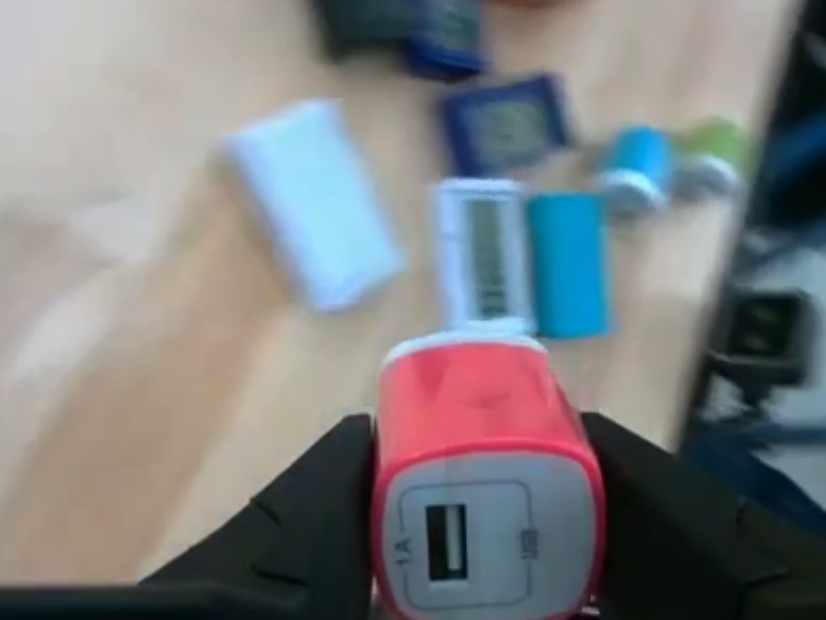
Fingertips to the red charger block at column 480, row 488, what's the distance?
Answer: 2.9 centimeters
